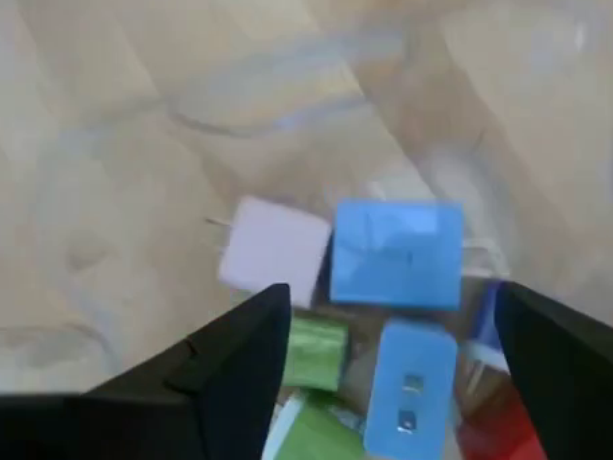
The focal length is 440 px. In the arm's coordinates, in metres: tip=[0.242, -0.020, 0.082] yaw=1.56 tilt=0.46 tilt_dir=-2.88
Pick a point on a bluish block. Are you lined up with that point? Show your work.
Bluish block: pixel (399, 237)
Going straight down, the gripper lands at: (405, 288)
Offset right in the image ~ -0.002 m
Offset up in the image ~ 0.021 m
Image right, in the arm's axes = (cos(yaw), sin(yaw)) = (cos(1.56), sin(1.56)) = (0.011, 1.000)
Image up, in the arm's axes = (-sin(yaw), cos(yaw)) = (-1.000, 0.011)
Move = offset right * image right + offset up * image up = -0.002 * (0.011, 1.000) + 0.021 * (-1.000, 0.011) = (-0.021, -0.002) m
Target = tip + move = (0.242, -0.020) + (-0.021, -0.002) = (0.221, -0.022) m
Length of the move = sqrt((-0.021)**2 + (-0.002)**2) = 0.021 m
Lined up (within 0.02 m)? 0.021 >= 0.02, so no
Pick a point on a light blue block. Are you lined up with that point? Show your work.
Light blue block: pixel (417, 358)
Going straight down, the gripper lands at: (405, 288)
Offset right in the image ~ 0.004 m
Offset up in the image ~ -0.022 m
Image right, in the arm's axes = (cos(yaw), sin(yaw)) = (cos(1.56), sin(1.56)) = (0.011, 1.000)
Image up, in the arm's axes = (-sin(yaw), cos(yaw)) = (-1.000, 0.011)
Move = offset right * image right + offset up * image up = 0.004 * (0.011, 1.000) + (-0.022) * (-1.000, 0.011) = (0.022, 0.004) m
Target = tip + move = (0.242, -0.020) + (0.022, 0.004) = (0.264, -0.016) m
Length of the move = sqrt(0.022**2 + 0.004**2) = 0.022 m
Lined up (within 0.02 m)? 0.022 >= 0.02, so no
